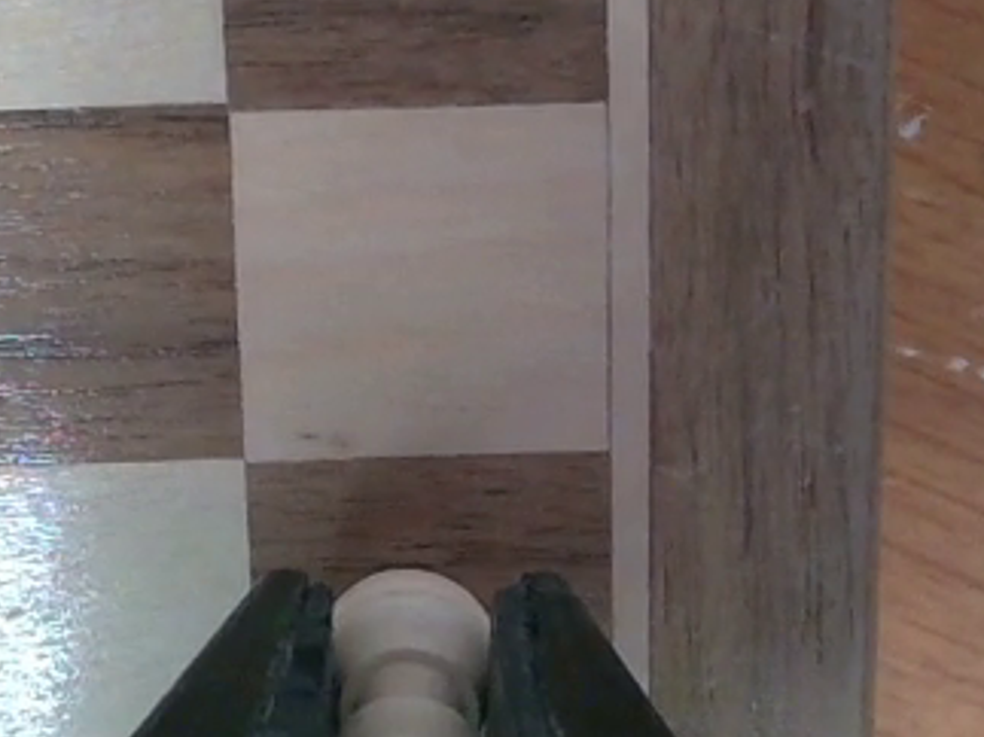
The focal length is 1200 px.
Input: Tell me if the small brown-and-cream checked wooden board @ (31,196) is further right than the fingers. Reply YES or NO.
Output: NO
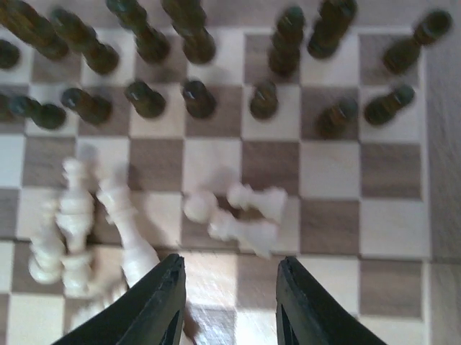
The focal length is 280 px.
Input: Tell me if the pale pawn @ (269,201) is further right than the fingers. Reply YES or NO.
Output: YES
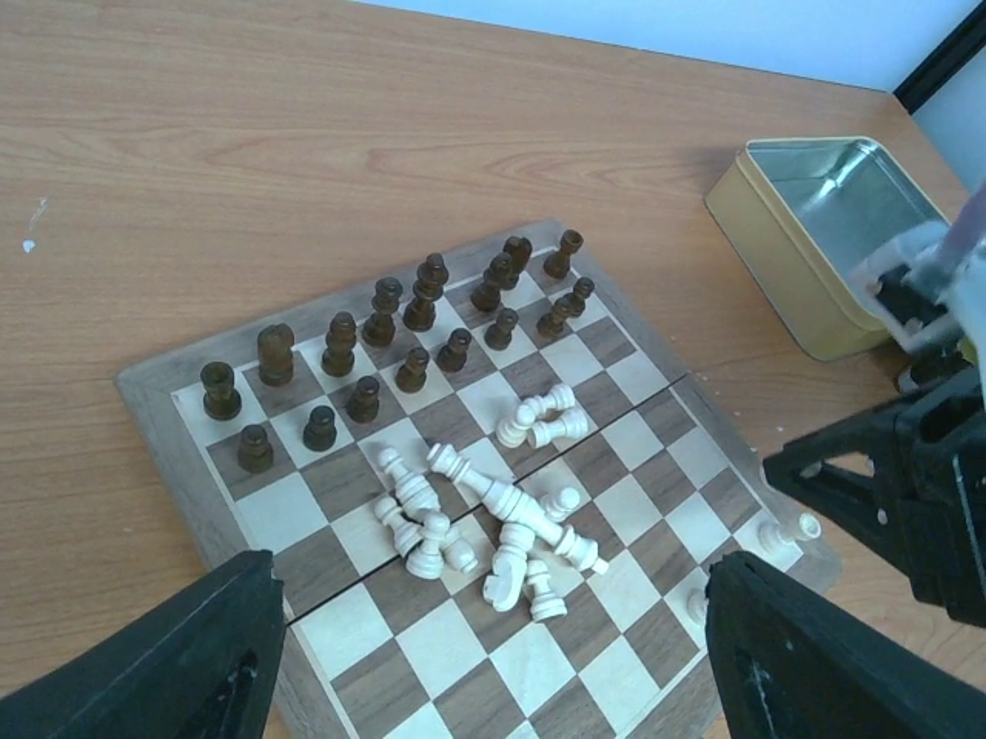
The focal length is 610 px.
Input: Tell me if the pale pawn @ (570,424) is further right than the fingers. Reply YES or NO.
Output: YES
